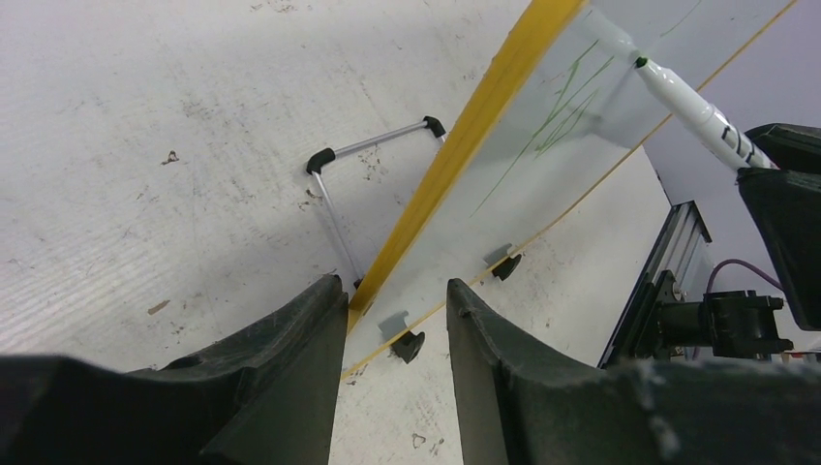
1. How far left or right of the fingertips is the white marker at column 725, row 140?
That's 113 millimeters right.
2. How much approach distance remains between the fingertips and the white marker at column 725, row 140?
35 millimeters more.
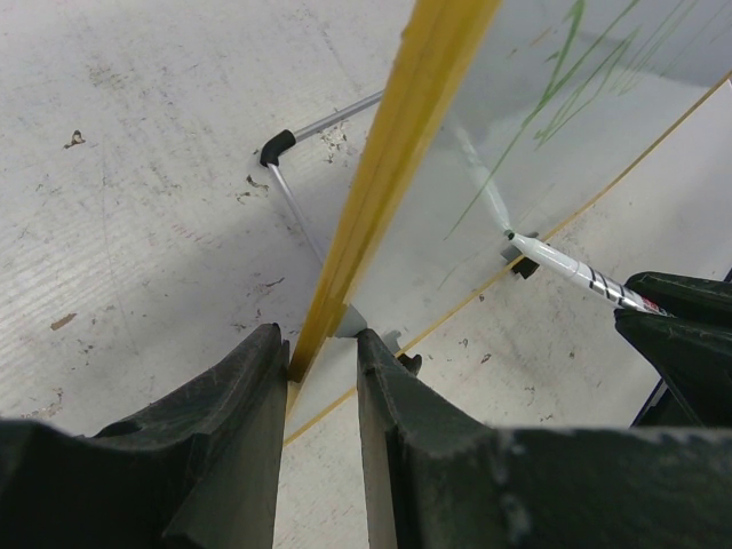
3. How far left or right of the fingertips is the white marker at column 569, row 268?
That's 99 millimeters right.
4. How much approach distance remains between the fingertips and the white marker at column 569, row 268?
49 millimeters more.
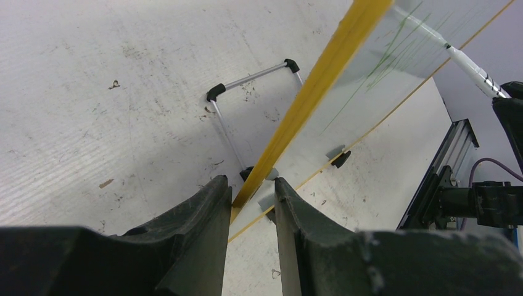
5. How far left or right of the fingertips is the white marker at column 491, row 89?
That's 187 millimeters right.
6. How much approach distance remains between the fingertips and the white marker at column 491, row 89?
91 millimeters more.
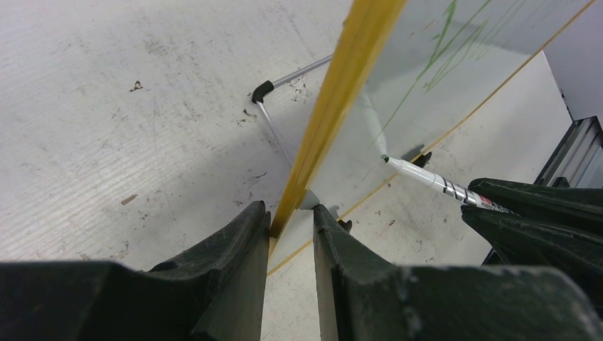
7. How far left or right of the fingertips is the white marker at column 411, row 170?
That's 68 millimeters right.
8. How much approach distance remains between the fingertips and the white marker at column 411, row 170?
32 millimeters more.
